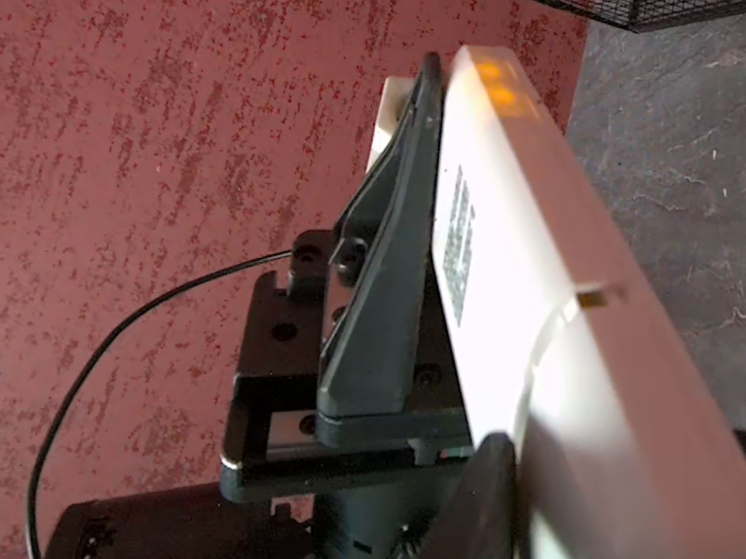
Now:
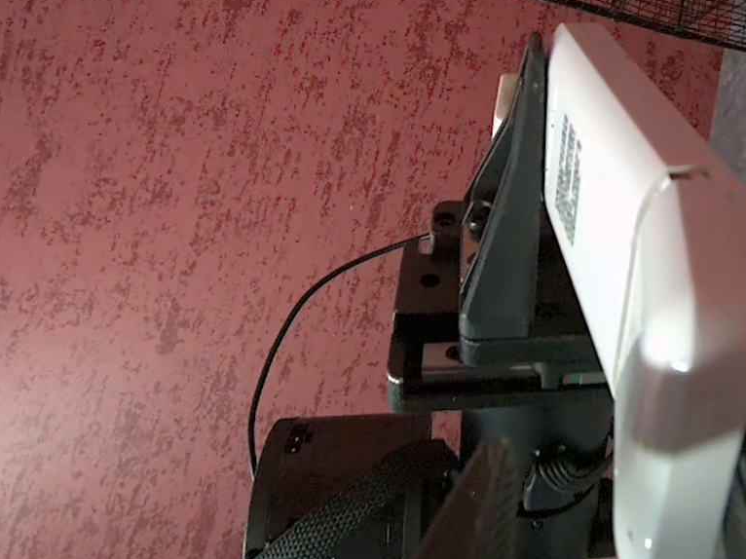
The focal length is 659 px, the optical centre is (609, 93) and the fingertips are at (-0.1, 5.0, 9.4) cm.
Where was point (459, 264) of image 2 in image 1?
[322, 314]
